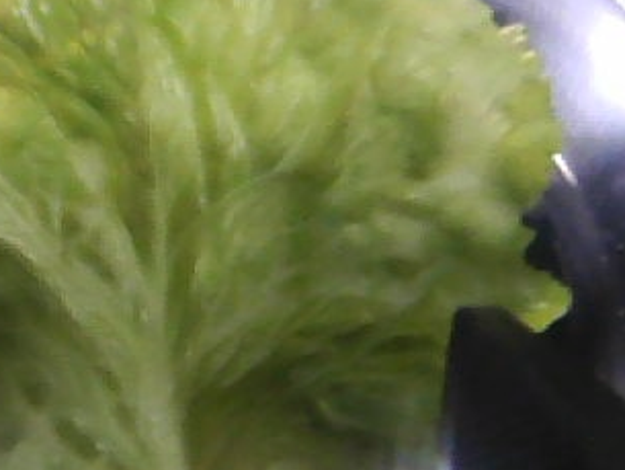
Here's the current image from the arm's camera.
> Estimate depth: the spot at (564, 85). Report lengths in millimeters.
around 153 mm
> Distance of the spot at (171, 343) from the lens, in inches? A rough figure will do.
around 5 in
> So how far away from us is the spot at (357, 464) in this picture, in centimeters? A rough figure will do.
around 14 cm
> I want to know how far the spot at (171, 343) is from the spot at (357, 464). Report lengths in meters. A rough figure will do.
around 0.03 m
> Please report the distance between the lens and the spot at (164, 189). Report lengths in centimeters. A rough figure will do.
around 12 cm
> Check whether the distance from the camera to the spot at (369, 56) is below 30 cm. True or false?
true
